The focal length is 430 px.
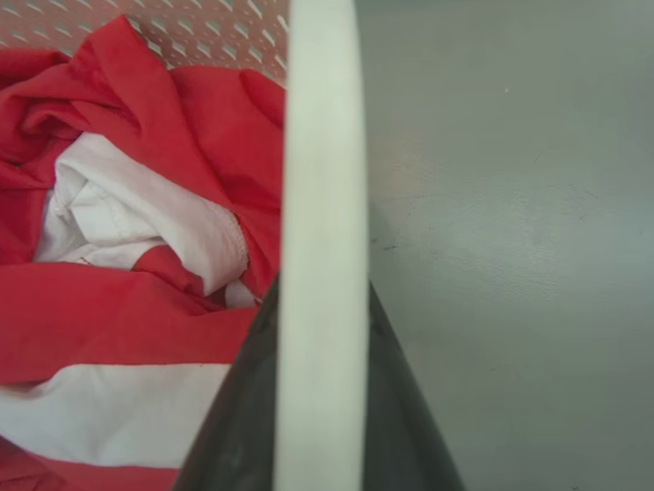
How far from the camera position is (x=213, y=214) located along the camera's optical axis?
0.17m

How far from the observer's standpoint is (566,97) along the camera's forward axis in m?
0.26

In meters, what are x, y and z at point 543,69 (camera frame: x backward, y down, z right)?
(-0.262, -0.107, 0.132)

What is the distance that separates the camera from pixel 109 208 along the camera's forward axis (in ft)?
0.55

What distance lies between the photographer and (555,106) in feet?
0.86

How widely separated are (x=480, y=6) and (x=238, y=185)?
0.623 feet

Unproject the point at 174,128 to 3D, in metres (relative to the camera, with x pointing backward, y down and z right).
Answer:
(-0.162, -0.043, -0.056)

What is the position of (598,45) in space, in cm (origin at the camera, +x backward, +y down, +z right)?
(-26.6, -12.6, 17.0)

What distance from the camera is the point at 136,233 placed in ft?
0.54

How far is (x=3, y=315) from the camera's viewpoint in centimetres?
15.4

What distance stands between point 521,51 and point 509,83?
0.02 metres

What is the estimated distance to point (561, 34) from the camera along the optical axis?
0.860 ft

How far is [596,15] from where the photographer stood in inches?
10.43

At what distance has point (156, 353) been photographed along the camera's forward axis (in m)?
0.15
